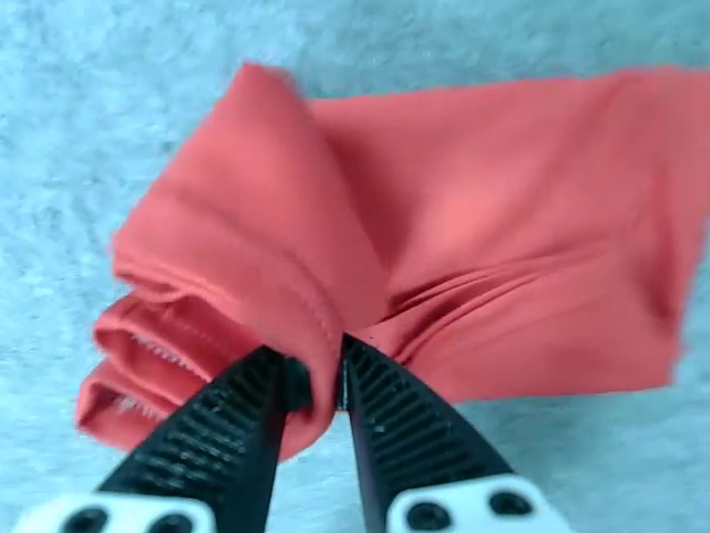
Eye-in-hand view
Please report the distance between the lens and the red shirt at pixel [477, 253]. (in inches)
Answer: approx. 8.0 inches
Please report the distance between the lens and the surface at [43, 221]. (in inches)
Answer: approx. 8.8 inches
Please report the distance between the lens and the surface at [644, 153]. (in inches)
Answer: approx. 7.8 inches
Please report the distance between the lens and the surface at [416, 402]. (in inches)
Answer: approx. 3.9 inches
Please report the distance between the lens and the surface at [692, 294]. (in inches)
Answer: approx. 9.3 inches
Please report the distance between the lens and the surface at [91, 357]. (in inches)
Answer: approx. 9.6 inches
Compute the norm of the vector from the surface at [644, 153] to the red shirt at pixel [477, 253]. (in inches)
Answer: approx. 2.8 inches
